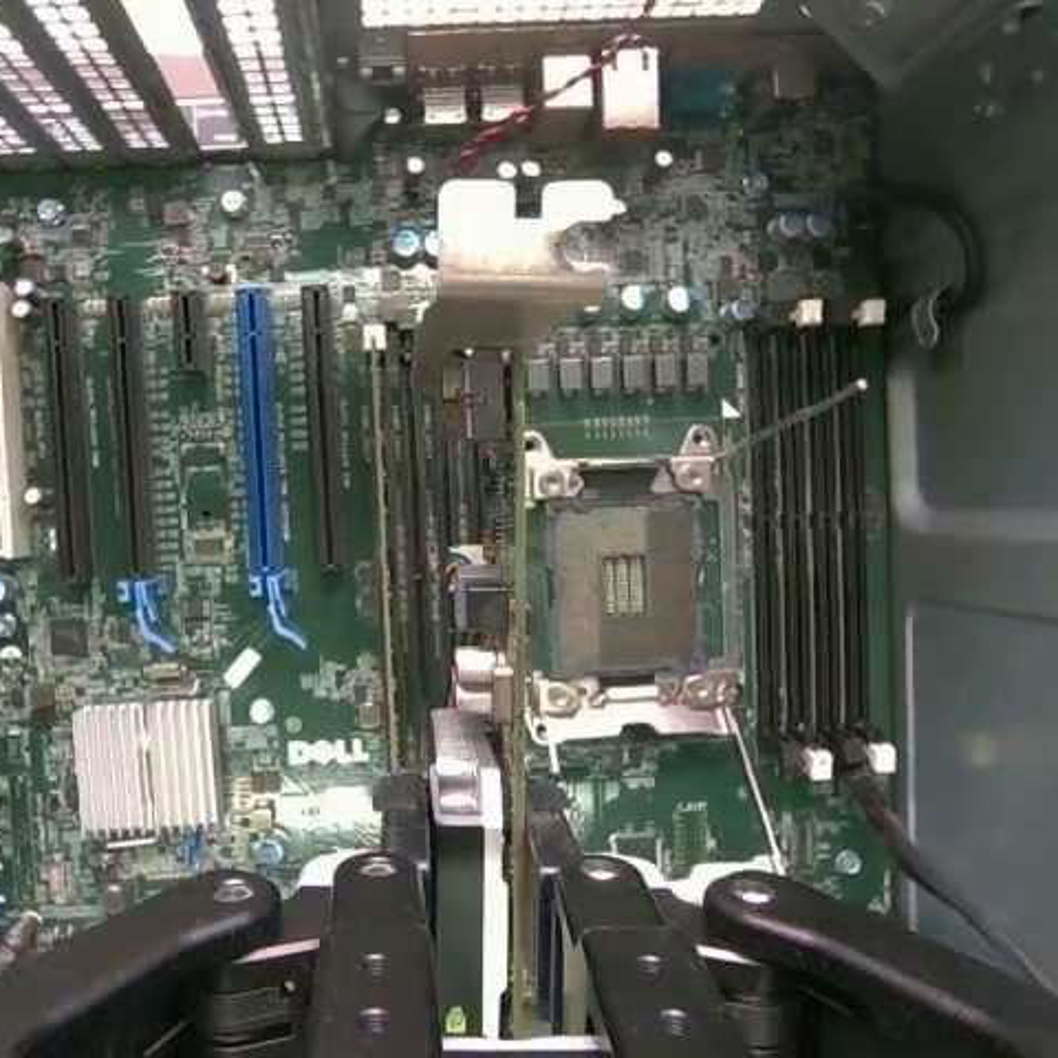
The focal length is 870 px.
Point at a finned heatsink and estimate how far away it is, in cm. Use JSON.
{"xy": [146, 765], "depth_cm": 27.6}
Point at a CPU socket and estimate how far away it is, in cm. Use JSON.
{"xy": [622, 585], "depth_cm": 28.6}
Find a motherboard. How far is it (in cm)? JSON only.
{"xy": [192, 596], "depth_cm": 28.2}
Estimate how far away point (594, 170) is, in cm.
28.1
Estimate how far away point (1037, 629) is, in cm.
22.8
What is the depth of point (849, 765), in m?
0.276
